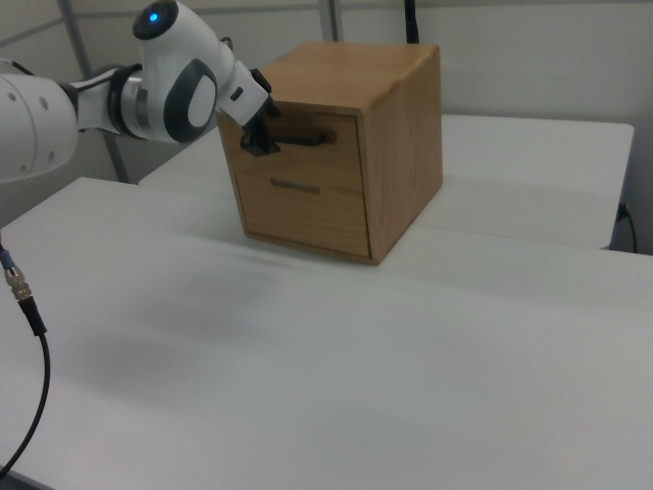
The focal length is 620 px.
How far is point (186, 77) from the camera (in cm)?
82.0
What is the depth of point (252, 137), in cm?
101.0
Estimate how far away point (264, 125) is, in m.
1.046
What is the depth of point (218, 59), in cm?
87.9
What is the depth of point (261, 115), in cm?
103.3
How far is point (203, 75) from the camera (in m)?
0.833
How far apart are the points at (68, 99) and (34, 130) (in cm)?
6.4
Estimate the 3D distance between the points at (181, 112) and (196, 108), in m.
0.025
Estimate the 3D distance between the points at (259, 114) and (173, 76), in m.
0.231
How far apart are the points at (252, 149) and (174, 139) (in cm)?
21.5
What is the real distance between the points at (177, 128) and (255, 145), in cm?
21.3
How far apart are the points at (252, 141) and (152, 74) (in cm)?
23.4
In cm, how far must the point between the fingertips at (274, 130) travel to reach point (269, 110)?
3.7
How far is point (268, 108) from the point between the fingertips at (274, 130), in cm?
3.9
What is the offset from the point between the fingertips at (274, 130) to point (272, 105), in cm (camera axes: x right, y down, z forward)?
-0.2, -4.1, -1.6
